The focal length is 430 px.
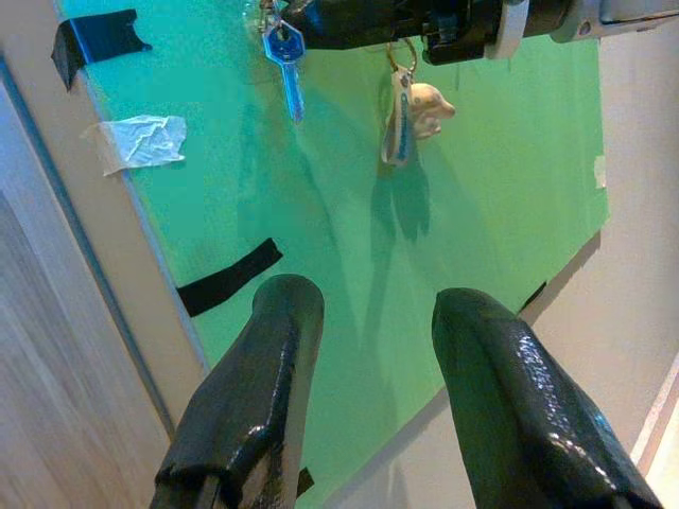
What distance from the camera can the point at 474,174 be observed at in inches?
12.47

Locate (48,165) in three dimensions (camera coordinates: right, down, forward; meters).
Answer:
(-0.198, -0.060, 0.283)

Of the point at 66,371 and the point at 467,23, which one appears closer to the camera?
the point at 467,23

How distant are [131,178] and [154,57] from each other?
51mm

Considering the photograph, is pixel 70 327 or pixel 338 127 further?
pixel 70 327

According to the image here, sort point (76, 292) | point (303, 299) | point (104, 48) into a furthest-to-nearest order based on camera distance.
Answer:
1. point (76, 292)
2. point (104, 48)
3. point (303, 299)

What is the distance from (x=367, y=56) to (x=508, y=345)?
20.8 centimetres

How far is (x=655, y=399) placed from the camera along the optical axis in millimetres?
904

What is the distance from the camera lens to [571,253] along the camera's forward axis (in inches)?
18.41

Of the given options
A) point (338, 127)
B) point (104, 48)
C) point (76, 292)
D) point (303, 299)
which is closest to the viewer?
point (303, 299)

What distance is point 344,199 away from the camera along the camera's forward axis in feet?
0.78

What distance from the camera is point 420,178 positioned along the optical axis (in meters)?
0.28

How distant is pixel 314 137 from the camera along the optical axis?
0.719ft

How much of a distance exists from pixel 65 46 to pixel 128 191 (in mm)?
60

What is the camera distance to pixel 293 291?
89 mm

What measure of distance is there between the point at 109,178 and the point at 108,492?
271 millimetres

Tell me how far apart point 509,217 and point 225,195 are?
0.25 metres

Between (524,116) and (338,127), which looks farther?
(524,116)

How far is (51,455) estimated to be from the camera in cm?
30.5

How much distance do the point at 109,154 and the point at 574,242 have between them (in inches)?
18.18

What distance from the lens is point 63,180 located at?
0.29 meters

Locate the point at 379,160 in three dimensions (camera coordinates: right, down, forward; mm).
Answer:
(21, -56, 251)

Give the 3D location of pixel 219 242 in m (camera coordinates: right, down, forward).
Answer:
(-0.059, -0.006, 0.201)
